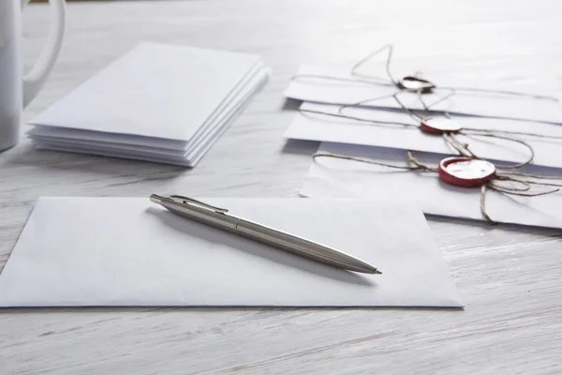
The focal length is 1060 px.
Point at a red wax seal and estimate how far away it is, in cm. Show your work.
Position in the image: (465, 172)
Edge pixels: (439, 170), (495, 172)
Size in pixels = sqrt((495 - 439)^2 + (172 - 170)^2) = 56 px
True size: about 3.2 cm
Distance from the camera = focal length * true size / size in pixels = 1060 * 3.2 / 56 = 60.6 cm
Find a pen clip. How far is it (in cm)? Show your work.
Position in the image: (197, 203)
Edge pixels: (170, 196), (227, 211)
Size in pixels = sqrt((227 - 170)^2 + (211 - 196)^2) = 59 px
True size: about 3.2 cm
Distance from the camera = focal length * true size / size in pixels = 1060 * 3.2 / 59 = 57.5 cm
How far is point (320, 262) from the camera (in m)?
0.53
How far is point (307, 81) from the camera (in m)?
0.78
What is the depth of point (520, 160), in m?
0.64
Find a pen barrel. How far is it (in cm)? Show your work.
Position in the image: (299, 246)
Edge pixels: (236, 226), (371, 267)
Size in pixels = sqrt((371 - 236)^2 + (267 - 226)^2) = 141 px
True size: about 7.2 cm
Distance from the camera = focal length * true size / size in pixels = 1060 * 7.2 / 141 = 54.1 cm
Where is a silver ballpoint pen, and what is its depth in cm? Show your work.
Position in the image: (260, 233)
Edge pixels: (150, 196), (380, 273)
Size in pixels = sqrt((380 - 150)^2 + (273 - 196)^2) = 243 px
True size: about 12.6 cm
Distance from the camera = focal length * true size / size in pixels = 1060 * 12.6 / 243 = 55.0 cm
